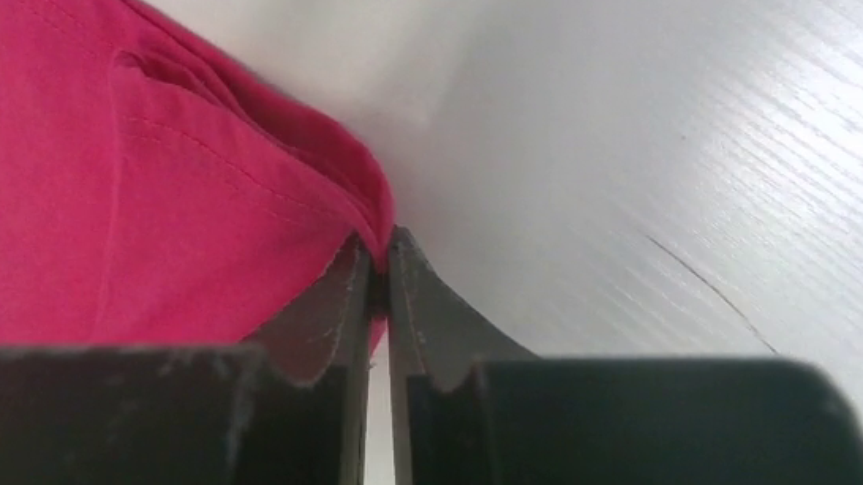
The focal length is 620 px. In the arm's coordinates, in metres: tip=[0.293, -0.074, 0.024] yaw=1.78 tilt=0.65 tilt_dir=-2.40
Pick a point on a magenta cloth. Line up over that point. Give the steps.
Magenta cloth: pixel (94, 182)
Spot straight below the gripper: (398, 220)
Error right in the image ≈ -0.085 m
Error up in the image ≈ 0.006 m
Image right, in the arm's axes = (cos(yaw), sin(yaw)) = (cos(1.78), sin(1.78)) = (-0.208, 0.978)
Image up, in the arm's axes = (-sin(yaw), cos(yaw)) = (-0.978, -0.208)
Move = error right × image right + error up × image up = -0.085 × (-0.208, 0.978) + 0.006 × (-0.978, -0.208) = (0.012, -0.084) m
Goal = tip + move = (0.293, -0.074) + (0.012, -0.084) = (0.305, -0.158) m
Length of the move = √(0.012² + (-0.084)²) = 0.085 m
Lined up already (within 0.02 m)? 0.085 ≥ 0.02, so no
